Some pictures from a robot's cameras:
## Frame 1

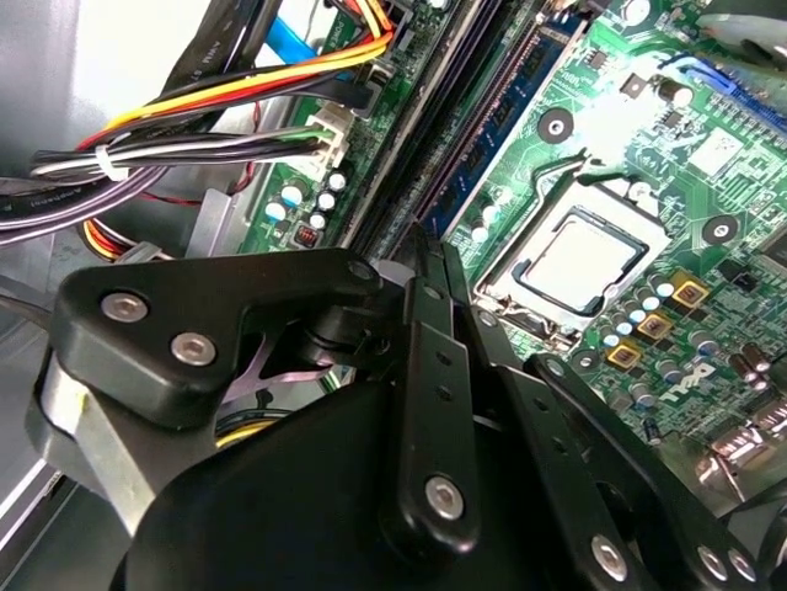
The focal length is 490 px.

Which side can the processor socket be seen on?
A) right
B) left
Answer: A
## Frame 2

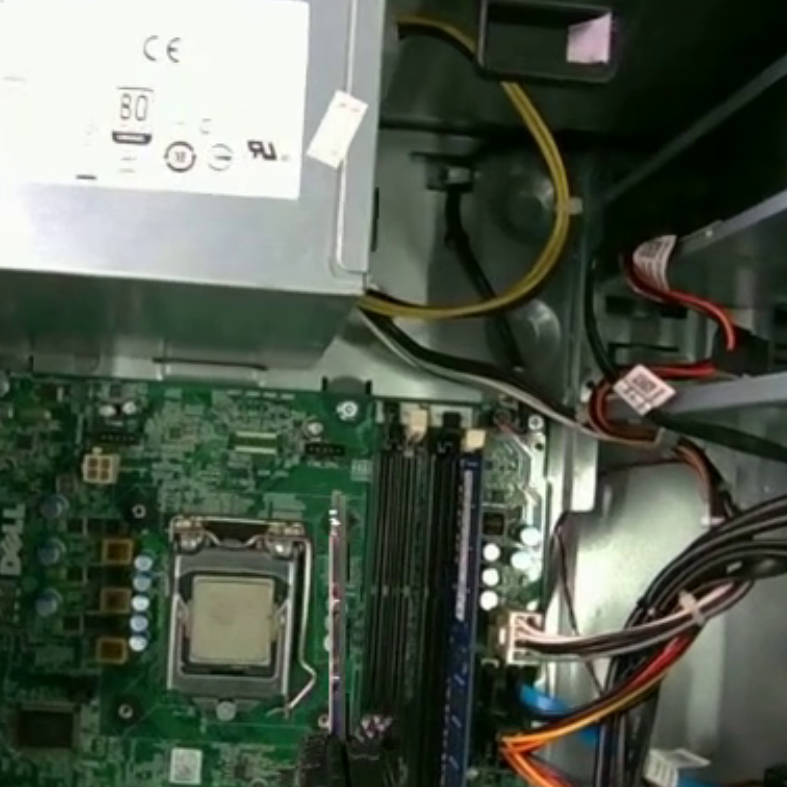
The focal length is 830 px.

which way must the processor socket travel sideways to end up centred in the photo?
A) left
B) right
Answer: B
